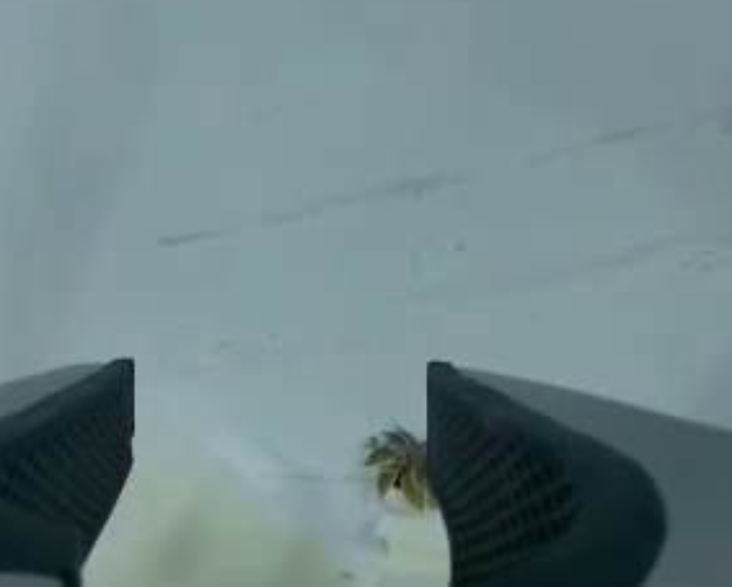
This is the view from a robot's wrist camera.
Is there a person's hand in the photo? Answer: No, there's no hand in view.
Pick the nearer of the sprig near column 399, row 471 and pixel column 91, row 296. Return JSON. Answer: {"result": "sprig near column 399, row 471"}
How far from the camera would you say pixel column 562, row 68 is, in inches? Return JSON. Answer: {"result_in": 12.0}
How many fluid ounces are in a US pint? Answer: 16 fluid ounces
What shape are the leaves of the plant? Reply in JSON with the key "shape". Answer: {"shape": "pointed oval"}
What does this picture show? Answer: Two dark gripper fingers with a grid texture reach over a pale, scuffed surface, with a small leafy plant next to the right finger.
